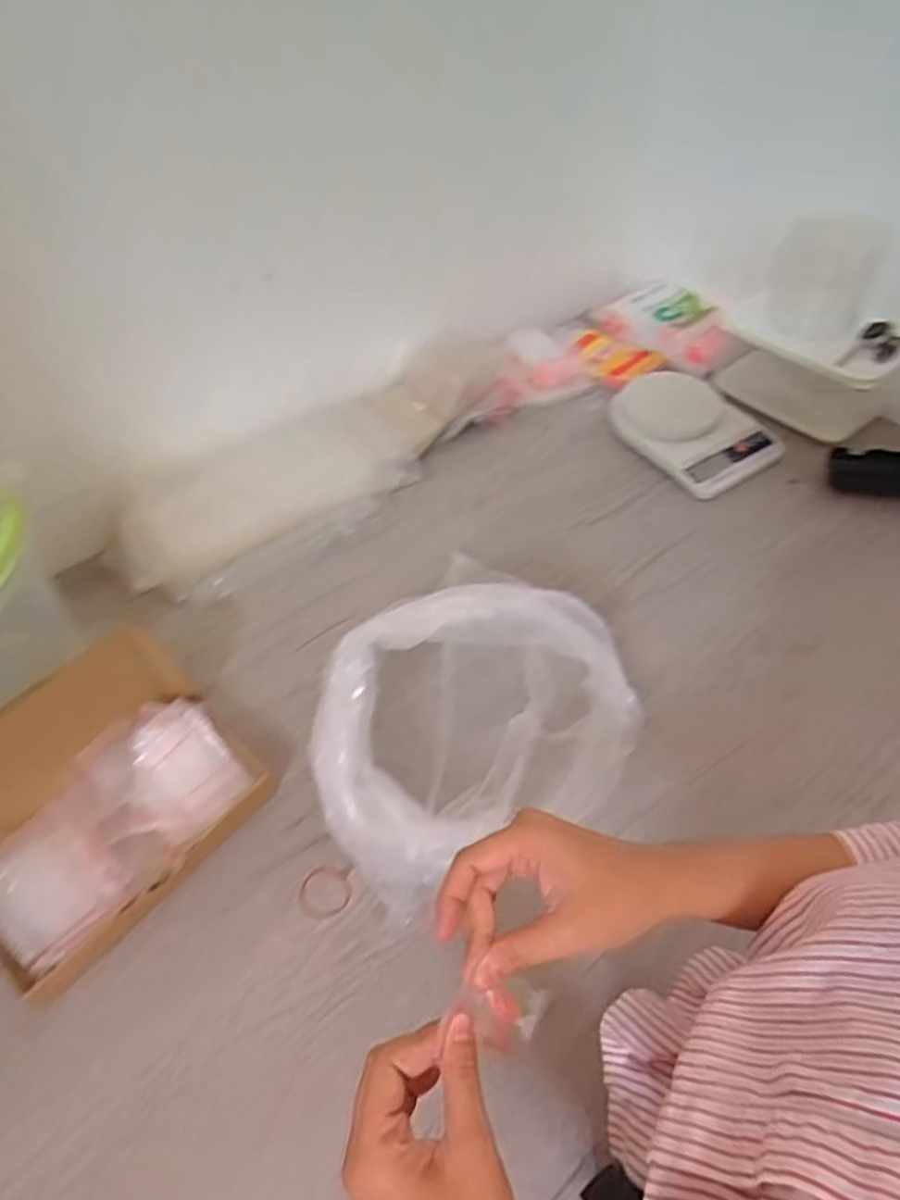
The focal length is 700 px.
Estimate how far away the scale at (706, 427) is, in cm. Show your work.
Edges: (627, 383), (750, 477)
True span ≈ 17.3 cm
Span in pixels = √((750 − 627)² + (477 − 383)²) = 155 px
Distance from the camera = focal length × true span / span in pixels = 700 × 17.3 / 155 = 78.1 cm
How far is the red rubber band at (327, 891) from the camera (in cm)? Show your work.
Edges: (325, 864), (325, 921)
True span ≈ 4.1 cm
Span in pixels = 921 − 864 = 57 px
Distance from the camera = focal length × true span / span in pixels = 700 × 4.1 / 57 = 50.4 cm
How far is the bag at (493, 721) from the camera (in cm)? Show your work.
Edges: (321, 811), (613, 638)
True span ≈ 24.2 cm
Span in pixels = √((613 − 321)² + (811 − 638)²) = 339 px
Distance from the camera = focal length × true span / span in pixels = 700 × 24.2 / 339 = 50.0 cm
